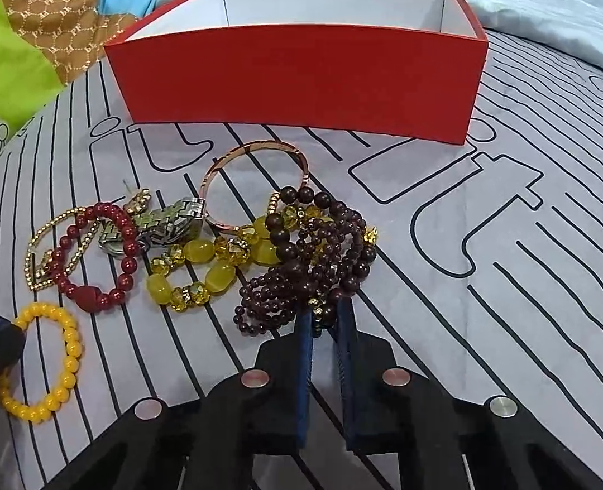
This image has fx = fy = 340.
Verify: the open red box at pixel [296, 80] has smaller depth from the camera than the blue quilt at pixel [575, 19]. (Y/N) Y
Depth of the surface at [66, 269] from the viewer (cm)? 15.5 centimeters
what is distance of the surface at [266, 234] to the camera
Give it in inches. 5.9 inches
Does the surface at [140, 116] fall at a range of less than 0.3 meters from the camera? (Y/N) Y
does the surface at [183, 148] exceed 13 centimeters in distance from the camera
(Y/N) Y
